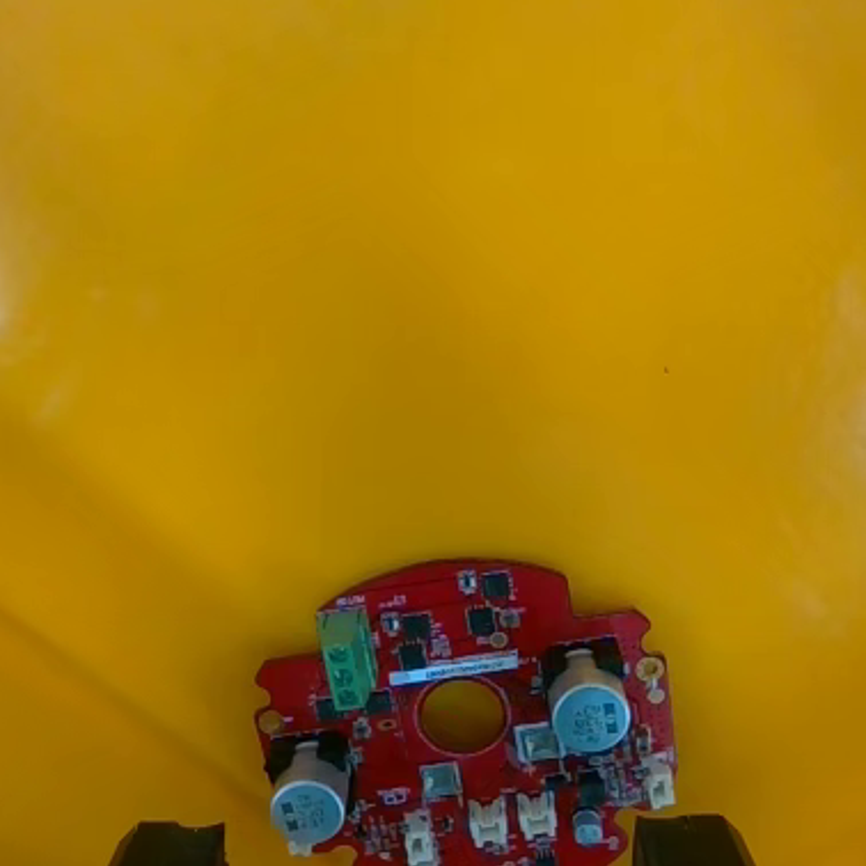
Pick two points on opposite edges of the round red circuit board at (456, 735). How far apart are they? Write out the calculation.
Physical size: about 9.1 cm
Edges: (263, 749), (672, 720)
Size in the image = sqrt((672 - 263)^2 + (749 - 720)^2) = 410 px
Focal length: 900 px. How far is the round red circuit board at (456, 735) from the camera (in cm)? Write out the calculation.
Distance = focal length * physical size / size in the image = 900 * 9.1 / 410 = 20.0 cm
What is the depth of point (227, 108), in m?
0.149
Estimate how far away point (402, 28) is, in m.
0.145
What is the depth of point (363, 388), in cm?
17.2
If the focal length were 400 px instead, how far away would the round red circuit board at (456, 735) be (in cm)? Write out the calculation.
Distance = focal length * physical size / size in the image = 400 * 9.1 / 410 = 8.9 cm
